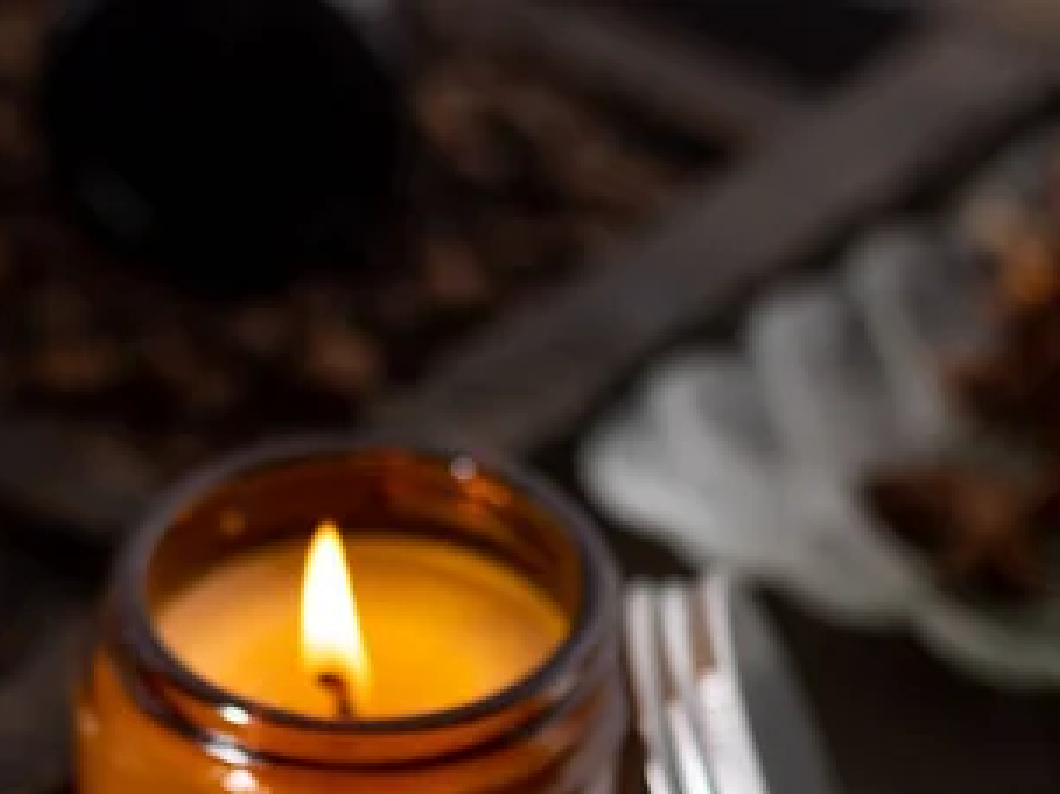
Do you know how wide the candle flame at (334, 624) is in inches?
about 0.3 in
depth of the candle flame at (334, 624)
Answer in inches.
about 25.8 in
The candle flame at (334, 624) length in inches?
about 0.9 in
